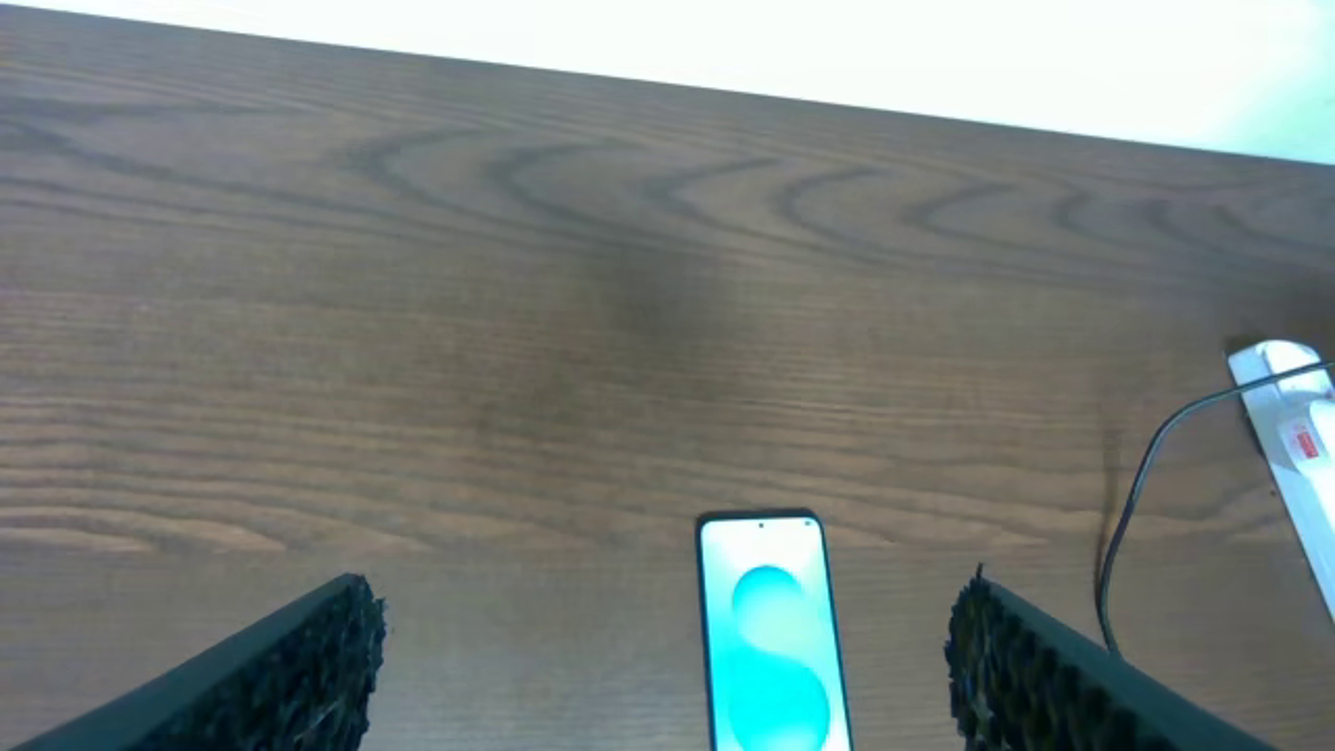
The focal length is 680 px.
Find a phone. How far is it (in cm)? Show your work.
Position in the image: (766, 597)
Edge pixels: (703, 636), (836, 627)
Apparent size = √((836 − 703)² + (636 − 627)²) = 133 px
Real size ≈ 7.7 cm
Distance from the camera = focal length × real size ÷ apparent size = 680 × 7.7 ÷ 133 = 39.4 cm
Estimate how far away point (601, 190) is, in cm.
47.7
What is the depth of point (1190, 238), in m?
0.572
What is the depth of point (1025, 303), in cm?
50.9
